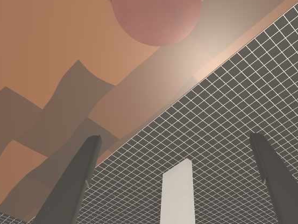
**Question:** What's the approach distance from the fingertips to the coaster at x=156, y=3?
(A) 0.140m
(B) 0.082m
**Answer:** (A)

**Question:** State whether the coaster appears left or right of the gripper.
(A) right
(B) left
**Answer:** (B)

